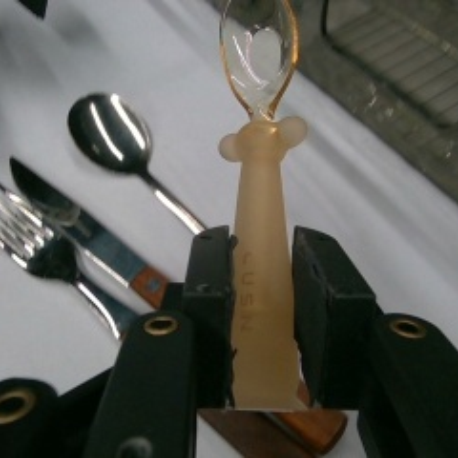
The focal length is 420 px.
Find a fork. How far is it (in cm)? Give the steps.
Pixel: (39, 249)
Opposite edges: (35, 275), (66, 241)
Apparent span = sqrt((66 - 35)**2 + (275 - 241)**2) = 46 px
Real span ~ 2.0 cm
Depth = focal length * real span / apparent span = 420 * 2.0 / 46 = 18.3 cm
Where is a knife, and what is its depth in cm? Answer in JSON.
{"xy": [315, 424], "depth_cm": 13.8}
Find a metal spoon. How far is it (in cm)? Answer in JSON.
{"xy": [111, 136], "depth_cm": 21.0}
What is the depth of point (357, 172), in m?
0.20
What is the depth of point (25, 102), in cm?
25.4
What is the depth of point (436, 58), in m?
0.15
